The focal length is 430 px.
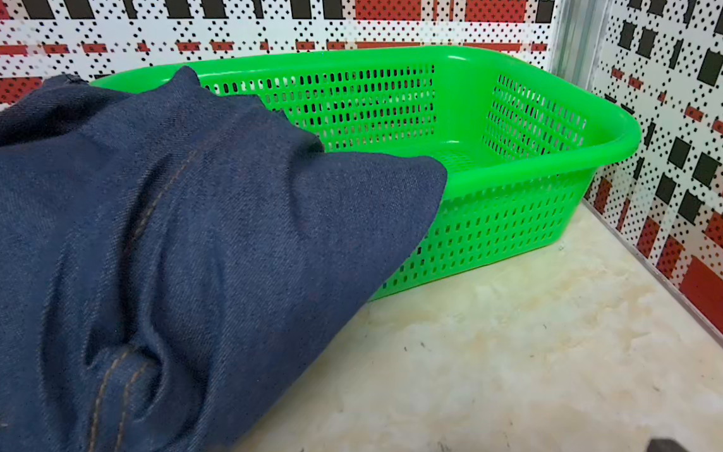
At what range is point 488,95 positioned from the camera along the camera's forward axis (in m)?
0.460

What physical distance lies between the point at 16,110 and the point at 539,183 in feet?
0.942

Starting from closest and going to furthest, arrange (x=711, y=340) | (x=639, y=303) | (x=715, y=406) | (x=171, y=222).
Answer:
(x=171, y=222) < (x=715, y=406) < (x=711, y=340) < (x=639, y=303)

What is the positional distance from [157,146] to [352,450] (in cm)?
16.3

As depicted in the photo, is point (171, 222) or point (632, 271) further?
point (632, 271)

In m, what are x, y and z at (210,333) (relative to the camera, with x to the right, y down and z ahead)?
(-0.053, 0.037, 0.165)

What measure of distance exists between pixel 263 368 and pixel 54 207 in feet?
0.320

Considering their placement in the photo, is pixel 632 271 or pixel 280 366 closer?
pixel 280 366

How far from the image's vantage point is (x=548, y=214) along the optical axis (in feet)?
0.988

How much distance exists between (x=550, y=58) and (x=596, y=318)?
0.331 metres

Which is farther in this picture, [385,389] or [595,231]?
[595,231]

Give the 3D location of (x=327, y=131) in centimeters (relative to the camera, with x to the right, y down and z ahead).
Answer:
(-3.1, -9.2, 46.0)

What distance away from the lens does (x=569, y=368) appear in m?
0.248

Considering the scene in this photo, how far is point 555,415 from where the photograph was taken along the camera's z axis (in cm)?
22.3

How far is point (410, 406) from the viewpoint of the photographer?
0.785 feet

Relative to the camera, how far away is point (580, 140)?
33.2 centimetres

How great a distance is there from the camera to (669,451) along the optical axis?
0.074 m

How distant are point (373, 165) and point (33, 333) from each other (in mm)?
145

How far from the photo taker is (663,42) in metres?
0.343

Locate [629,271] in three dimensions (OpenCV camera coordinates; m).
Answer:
(0.218, 0.034, 0.314)

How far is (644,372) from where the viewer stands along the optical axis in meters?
0.241

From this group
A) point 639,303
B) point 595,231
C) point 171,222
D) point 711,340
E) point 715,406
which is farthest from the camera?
point 595,231

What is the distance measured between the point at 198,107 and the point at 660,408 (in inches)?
11.56
